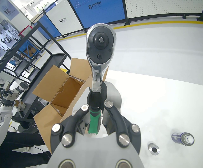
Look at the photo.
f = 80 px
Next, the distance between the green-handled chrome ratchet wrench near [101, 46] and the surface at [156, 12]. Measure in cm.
239.6 centimeters
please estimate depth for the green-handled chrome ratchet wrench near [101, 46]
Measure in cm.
8.7 centimeters
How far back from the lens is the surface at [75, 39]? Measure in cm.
275.2 centimeters
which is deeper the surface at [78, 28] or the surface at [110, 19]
the surface at [78, 28]
